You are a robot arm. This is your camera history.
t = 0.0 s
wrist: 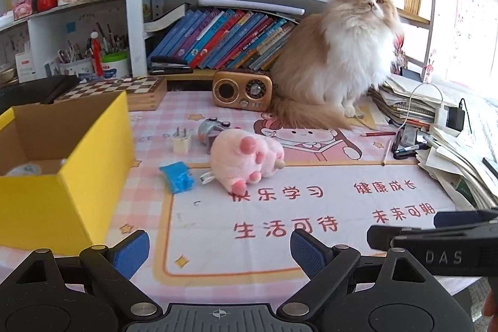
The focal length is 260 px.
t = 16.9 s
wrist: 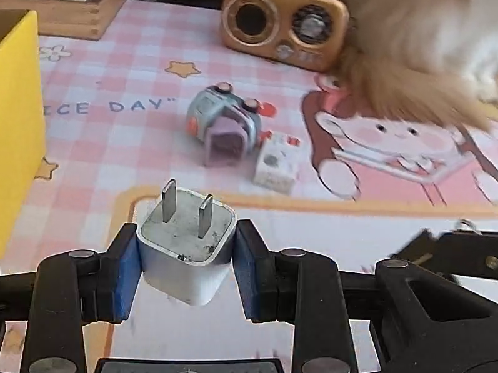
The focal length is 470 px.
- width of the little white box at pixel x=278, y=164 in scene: 3.6 centimeters
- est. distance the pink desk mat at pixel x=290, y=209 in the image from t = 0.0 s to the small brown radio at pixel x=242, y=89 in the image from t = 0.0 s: 33.6 centimeters
